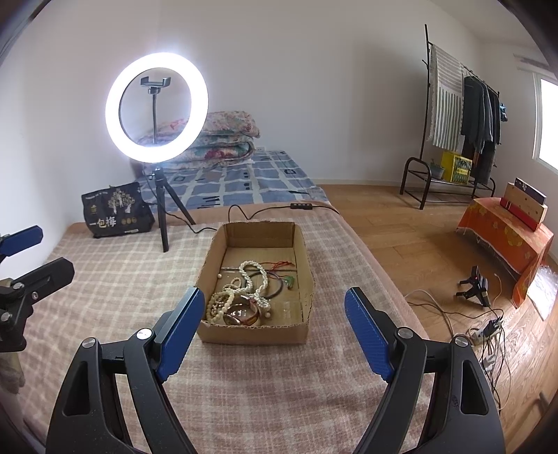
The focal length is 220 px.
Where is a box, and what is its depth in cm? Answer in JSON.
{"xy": [237, 241], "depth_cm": 48.2}
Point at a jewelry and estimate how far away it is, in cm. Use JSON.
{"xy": [216, 303], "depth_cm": 33.8}
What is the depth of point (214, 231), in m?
0.55
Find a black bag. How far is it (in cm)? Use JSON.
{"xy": [113, 212], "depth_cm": 50.1}
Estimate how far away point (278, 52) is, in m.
1.21
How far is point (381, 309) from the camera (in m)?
0.33
